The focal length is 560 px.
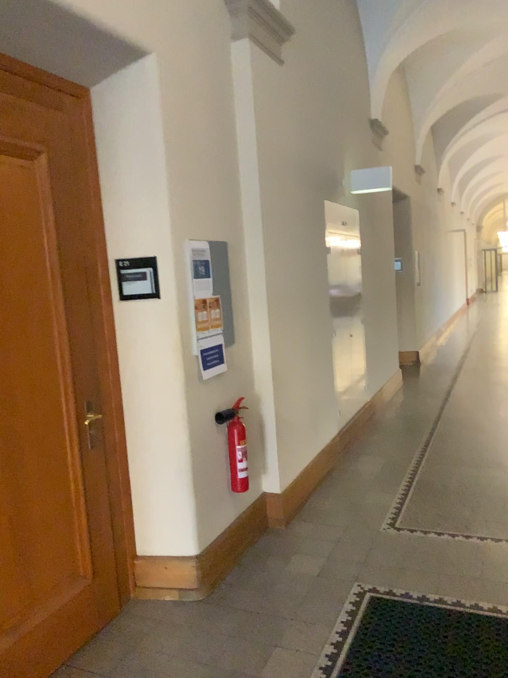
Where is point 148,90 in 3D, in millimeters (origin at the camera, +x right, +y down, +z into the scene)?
(-492, -1134, 2639)

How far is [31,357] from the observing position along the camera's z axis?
91.3 inches

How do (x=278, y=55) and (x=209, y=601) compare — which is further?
(x=278, y=55)

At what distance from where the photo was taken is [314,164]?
4562mm

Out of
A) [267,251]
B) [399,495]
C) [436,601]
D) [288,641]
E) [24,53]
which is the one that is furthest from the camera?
[399,495]

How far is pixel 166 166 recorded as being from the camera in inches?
107

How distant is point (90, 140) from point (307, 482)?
107 inches

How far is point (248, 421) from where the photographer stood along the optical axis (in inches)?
141

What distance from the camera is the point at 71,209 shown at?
2.56m

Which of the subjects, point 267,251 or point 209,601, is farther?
point 267,251

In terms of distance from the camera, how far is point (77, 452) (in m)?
2.53

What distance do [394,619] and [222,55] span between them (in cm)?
314

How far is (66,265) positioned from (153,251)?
0.44 metres

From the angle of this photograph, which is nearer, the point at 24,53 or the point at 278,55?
the point at 24,53

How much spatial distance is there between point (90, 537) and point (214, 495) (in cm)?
75

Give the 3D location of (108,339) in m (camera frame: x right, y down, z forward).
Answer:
(-0.72, 0.04, 2.81)

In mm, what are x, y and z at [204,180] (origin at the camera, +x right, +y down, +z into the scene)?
(-272, -838, 3111)

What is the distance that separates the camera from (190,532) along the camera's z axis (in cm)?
288

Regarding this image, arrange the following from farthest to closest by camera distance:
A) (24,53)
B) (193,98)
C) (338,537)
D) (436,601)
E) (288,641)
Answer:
(338,537) → (193,98) → (436,601) → (288,641) → (24,53)

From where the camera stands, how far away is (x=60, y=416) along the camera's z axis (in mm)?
2455

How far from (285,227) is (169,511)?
6.79 ft

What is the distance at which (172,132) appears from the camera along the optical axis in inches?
109

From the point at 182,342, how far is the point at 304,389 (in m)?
1.56
